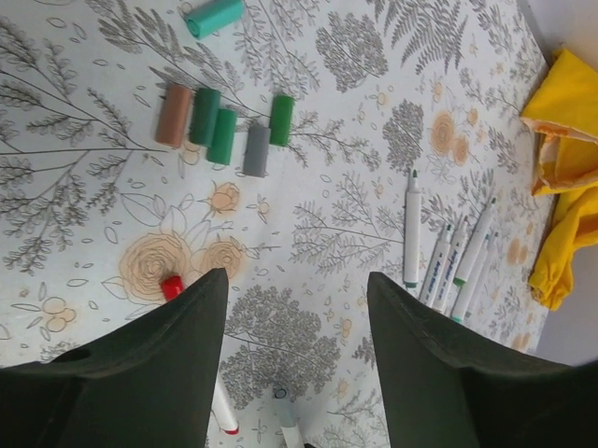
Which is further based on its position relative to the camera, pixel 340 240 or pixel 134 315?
pixel 340 240

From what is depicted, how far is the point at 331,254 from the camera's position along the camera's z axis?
31.2 cm

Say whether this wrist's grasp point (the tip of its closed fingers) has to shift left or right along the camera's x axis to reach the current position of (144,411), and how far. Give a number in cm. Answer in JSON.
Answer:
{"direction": "left", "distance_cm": 2.8}

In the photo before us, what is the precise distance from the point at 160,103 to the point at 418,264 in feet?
0.88

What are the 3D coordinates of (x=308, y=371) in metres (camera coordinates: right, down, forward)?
(0.008, 0.119, 0.320)

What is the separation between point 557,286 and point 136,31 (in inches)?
25.78

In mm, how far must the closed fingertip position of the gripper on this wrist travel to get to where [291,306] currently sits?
151

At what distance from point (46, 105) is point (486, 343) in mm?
193

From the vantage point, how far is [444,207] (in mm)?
408

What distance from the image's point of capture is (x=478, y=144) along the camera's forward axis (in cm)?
43.0

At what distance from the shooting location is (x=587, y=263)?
0.72 metres

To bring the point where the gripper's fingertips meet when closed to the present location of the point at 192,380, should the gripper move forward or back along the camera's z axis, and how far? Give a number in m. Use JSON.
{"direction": "back", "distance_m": 0.050}

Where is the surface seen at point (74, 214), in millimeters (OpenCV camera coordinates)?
(-107, -5, 192)

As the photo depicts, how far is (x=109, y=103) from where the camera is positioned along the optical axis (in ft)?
0.63

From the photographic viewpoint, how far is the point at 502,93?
1.448 feet

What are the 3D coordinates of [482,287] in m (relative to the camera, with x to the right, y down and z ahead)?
(0.232, 0.080, 0.501)

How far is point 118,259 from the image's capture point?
209mm

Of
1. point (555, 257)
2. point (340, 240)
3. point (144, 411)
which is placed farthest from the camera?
point (555, 257)

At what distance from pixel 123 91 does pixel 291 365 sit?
22.0 centimetres

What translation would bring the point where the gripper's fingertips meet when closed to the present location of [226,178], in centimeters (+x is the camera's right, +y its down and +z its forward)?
(-4.3, -4.7, 9.2)

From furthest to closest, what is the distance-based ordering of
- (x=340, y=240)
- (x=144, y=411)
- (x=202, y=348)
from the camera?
(x=340, y=240) → (x=202, y=348) → (x=144, y=411)

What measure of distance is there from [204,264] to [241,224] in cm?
3.4

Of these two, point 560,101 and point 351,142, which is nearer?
point 351,142

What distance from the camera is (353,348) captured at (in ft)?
1.16

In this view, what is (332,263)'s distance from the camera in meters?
0.32

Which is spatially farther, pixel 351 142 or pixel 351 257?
pixel 351 257

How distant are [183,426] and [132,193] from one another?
0.469ft
